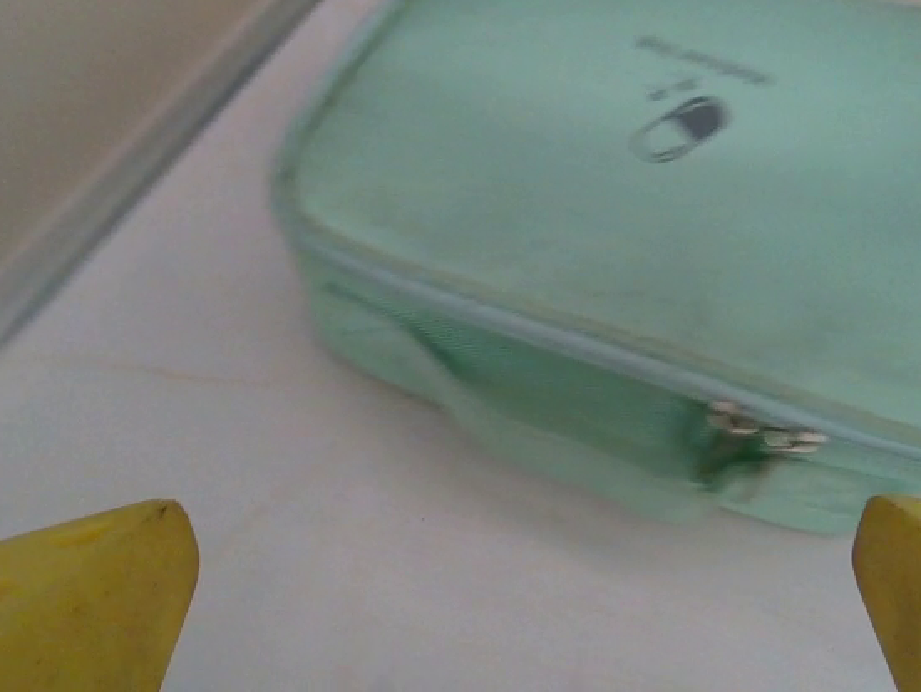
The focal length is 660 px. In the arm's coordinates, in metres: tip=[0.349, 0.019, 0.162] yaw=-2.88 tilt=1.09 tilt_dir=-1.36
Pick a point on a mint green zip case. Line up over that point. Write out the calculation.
Mint green zip case: pixel (679, 208)
Going straight down, the gripper lands at: (483, 669)
Gap right in the picture ≈ 0.059 m
Gap up in the picture ≈ 0.122 m
Picture right, in the arm's axes = (cos(yaw), sin(yaw)) = (cos(-2.88), sin(-2.88)) = (-0.966, -0.259)
Picture up, in the arm's axes = (-sin(yaw), cos(yaw)) = (0.259, -0.966)
Move = gap right * picture right + gap up * picture up = 0.059 * (-0.966, -0.259) + 0.122 * (0.259, -0.966) = (-0.025, -0.133) m
Target = tip + move = (0.349, 0.019) + (-0.025, -0.133) = (0.324, -0.114) m
Length of the move = sqrt((-0.025)^2 + (-0.133)^2) = 0.135 m
Lined up before the move (within 0.02 m)? 0.135 >= 0.02, so no
